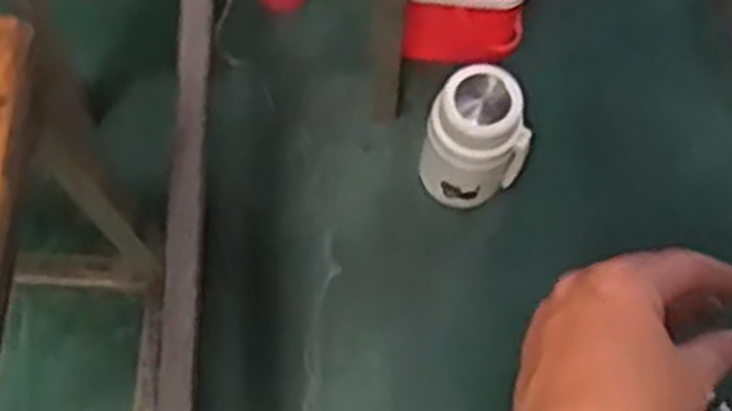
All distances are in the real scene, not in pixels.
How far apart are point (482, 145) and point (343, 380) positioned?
303 mm

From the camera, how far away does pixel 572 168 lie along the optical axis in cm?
130.2

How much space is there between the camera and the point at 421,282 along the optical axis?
1242mm

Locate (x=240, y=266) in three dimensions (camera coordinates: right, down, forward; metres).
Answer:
(-0.146, 0.071, 1.240)

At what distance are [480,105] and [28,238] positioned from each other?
52.3 centimetres

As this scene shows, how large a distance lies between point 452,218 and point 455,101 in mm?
213

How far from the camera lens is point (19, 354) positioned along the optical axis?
1.184 metres

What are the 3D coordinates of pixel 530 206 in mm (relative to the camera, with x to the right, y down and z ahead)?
(198, 1, 1293)

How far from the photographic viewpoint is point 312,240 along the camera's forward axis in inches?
48.70

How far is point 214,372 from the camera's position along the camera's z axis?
3.954 feet

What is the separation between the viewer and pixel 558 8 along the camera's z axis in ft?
4.352

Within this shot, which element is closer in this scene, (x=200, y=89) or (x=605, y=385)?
(x=605, y=385)

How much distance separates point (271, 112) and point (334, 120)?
7.9 centimetres

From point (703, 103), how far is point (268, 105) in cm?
53.5

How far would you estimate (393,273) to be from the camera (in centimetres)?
123.1

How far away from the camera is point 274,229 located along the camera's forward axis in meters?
1.248

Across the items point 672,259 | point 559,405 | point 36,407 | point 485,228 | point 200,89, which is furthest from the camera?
point 485,228

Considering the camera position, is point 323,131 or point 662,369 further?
point 323,131

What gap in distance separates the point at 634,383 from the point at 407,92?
0.914m

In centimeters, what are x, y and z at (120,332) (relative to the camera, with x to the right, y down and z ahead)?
(-28.0, 14.5, 121.8)

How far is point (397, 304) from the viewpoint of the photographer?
1224 mm

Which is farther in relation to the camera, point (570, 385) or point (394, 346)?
point (394, 346)

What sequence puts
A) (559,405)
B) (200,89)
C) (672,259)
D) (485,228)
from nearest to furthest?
(559,405) → (672,259) → (200,89) → (485,228)
